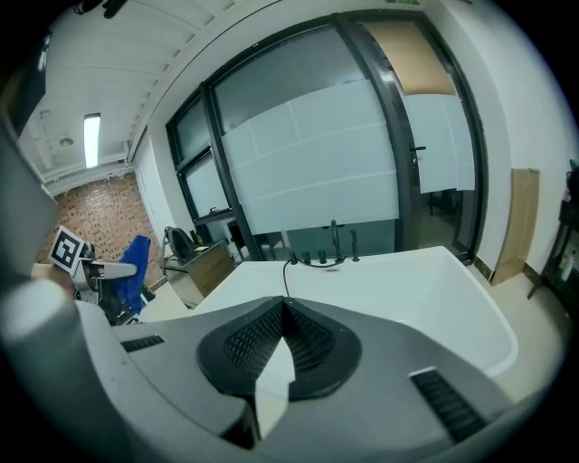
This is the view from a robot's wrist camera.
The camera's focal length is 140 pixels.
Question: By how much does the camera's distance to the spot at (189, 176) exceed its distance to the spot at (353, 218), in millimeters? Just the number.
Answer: 447

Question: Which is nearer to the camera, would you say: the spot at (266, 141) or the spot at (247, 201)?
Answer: spot at (266, 141)

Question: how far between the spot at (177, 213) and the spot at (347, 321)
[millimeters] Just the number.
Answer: 2091

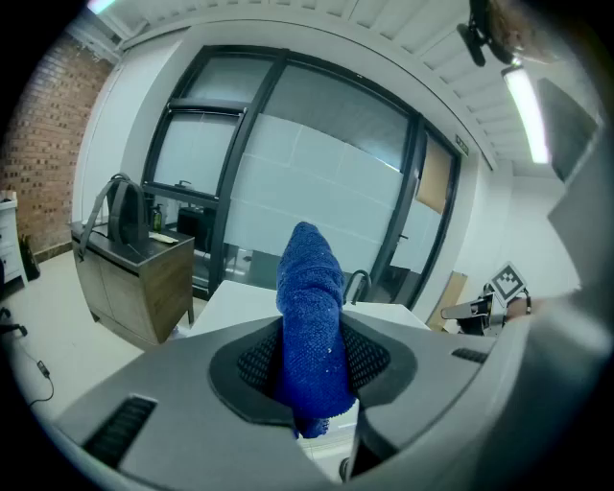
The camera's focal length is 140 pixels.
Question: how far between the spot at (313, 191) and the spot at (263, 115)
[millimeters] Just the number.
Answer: 752

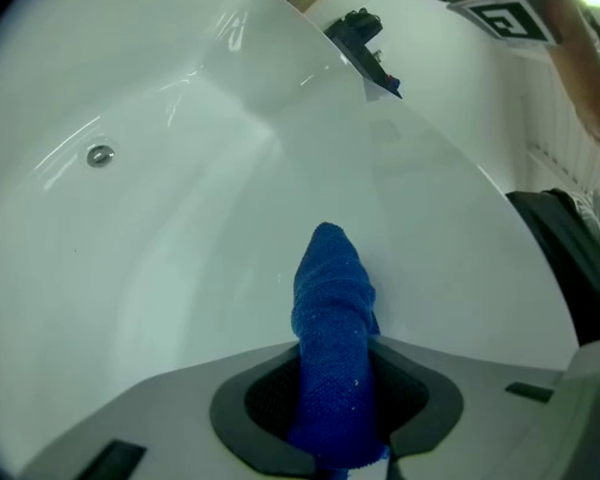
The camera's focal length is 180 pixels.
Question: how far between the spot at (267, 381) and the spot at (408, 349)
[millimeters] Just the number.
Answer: 68

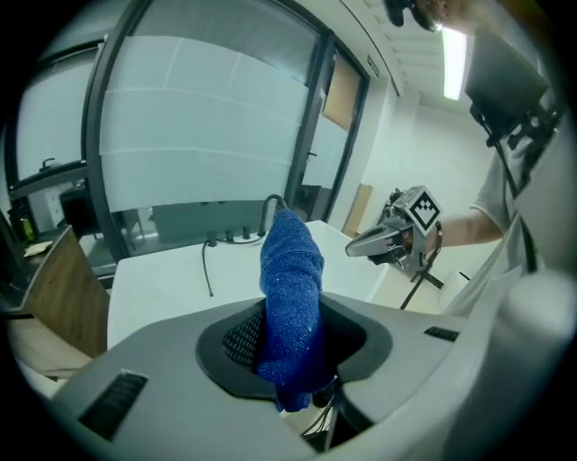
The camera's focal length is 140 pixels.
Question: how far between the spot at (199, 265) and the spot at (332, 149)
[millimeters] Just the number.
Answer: 1639

